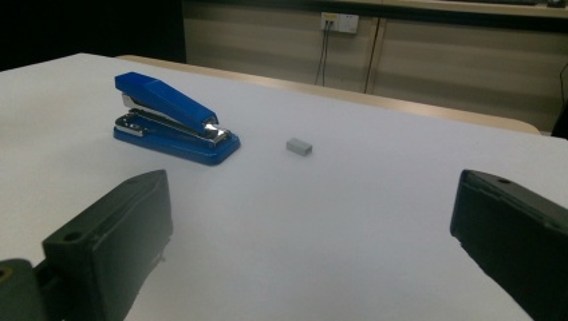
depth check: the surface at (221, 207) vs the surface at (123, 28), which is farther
The surface at (123, 28).
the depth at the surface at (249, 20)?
Around 56.8 inches.
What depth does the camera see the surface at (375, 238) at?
Around 7.8 inches.
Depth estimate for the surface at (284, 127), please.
Around 13.1 inches.
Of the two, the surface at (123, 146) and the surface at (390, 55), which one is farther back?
The surface at (390, 55).
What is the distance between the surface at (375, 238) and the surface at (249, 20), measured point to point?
Around 57.8 inches.
